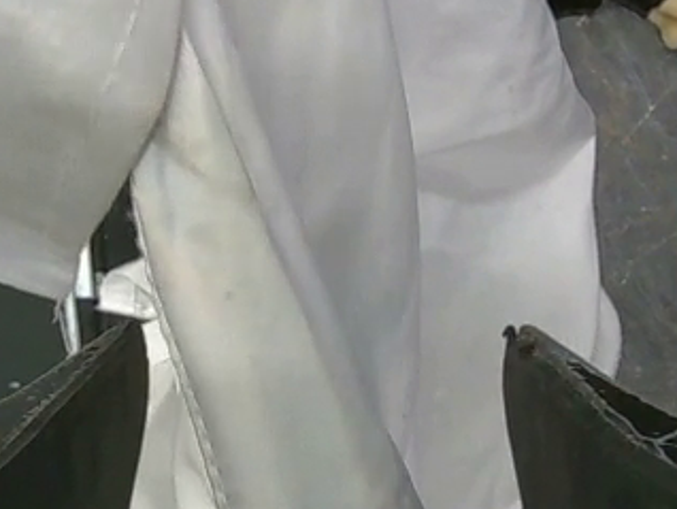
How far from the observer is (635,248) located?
0.552 metres

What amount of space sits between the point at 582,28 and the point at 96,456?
1.761ft

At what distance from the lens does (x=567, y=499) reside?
11.0 cm

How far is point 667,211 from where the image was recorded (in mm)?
561

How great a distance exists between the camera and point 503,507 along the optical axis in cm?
50.4

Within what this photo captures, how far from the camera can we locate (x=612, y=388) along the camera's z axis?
11.0 centimetres

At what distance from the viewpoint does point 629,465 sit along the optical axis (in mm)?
87

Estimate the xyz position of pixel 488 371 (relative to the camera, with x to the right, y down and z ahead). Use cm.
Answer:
(9.3, 7.3, 51.6)

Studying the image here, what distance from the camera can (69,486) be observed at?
10.2cm

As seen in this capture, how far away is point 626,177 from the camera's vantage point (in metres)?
0.560

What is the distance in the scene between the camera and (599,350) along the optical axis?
531mm

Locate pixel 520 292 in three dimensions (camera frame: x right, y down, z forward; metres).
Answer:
(0.115, 0.024, 0.527)

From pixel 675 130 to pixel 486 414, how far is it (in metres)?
0.240

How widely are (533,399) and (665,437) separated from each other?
0.110 feet

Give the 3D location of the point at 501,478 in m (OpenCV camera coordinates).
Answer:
(0.099, 0.137, 0.507)
